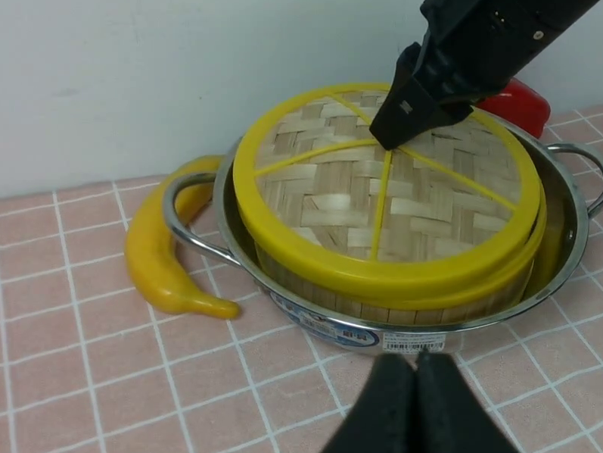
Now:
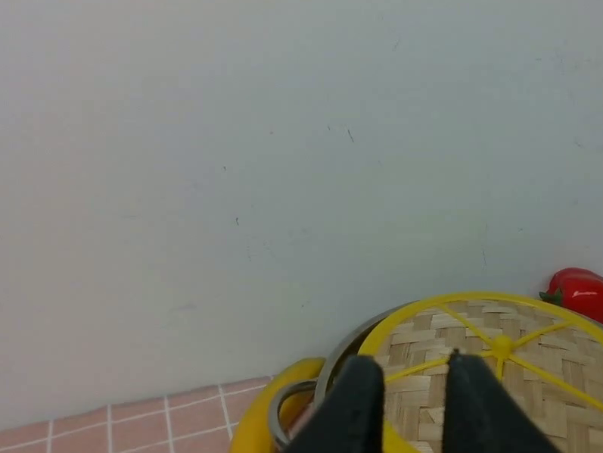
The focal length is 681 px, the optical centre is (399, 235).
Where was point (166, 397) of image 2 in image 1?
[55, 191]
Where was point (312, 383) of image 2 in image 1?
[208, 176]
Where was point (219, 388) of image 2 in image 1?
[113, 184]
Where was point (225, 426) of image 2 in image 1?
[121, 220]
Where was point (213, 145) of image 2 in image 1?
out of view
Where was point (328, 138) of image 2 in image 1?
out of view
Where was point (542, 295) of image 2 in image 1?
hidden
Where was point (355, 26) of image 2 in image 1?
out of view
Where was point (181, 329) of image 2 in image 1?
[62, 117]
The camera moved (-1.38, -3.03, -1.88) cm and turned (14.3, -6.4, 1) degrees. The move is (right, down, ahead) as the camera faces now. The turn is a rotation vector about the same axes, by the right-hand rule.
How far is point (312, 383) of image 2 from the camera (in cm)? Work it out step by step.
Same point in image 1: (208, 176)
Lens distortion: small
With the camera's turn undone = (208, 176) rotated by (-14.3, 6.4, -1) degrees = (287, 349)
Parallax in y = 349 - 383 = -34 px
Pixels from centre = 349 - 235 = 114 px
Depth = (focal length · move down - pixels from centre · move ahead) / parallax = (681 · (-3.03) - 114 · (-1.88)) / (-34) = (-2063.43 - (-214.32)) / (-34) = -1849.11 / (-34) = 54.4 cm
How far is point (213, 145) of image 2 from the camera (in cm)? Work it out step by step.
Same point in image 1: out of view, so can't triangulate
Estimated depth ≈ 52.5 cm
